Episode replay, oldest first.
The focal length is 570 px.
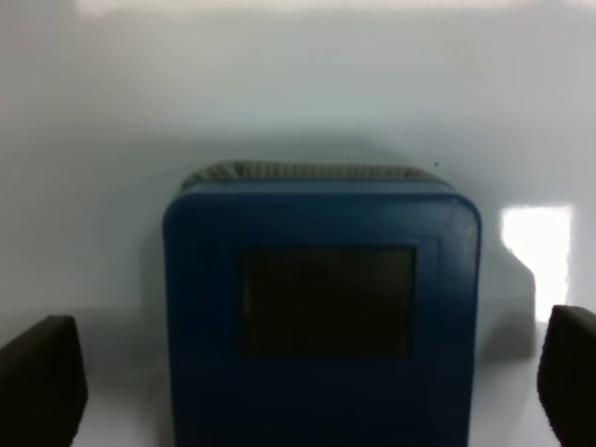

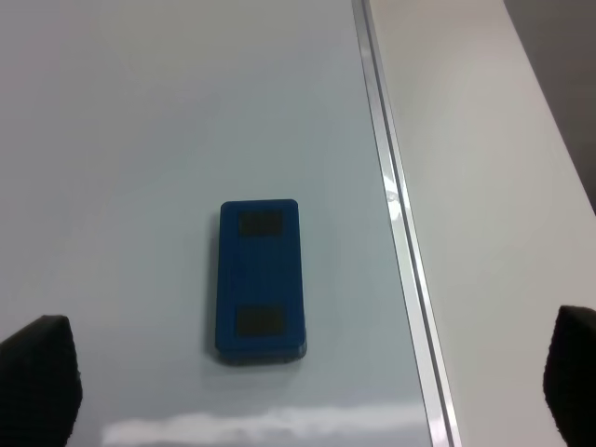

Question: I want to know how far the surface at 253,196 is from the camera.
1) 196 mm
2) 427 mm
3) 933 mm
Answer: 2

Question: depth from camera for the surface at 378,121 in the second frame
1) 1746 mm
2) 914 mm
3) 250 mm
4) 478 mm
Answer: 4

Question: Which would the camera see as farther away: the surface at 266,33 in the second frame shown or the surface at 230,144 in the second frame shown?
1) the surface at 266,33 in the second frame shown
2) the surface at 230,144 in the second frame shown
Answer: 1

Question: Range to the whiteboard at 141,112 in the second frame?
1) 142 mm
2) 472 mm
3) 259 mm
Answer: 2

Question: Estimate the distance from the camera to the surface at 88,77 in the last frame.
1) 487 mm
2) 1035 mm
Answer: 1

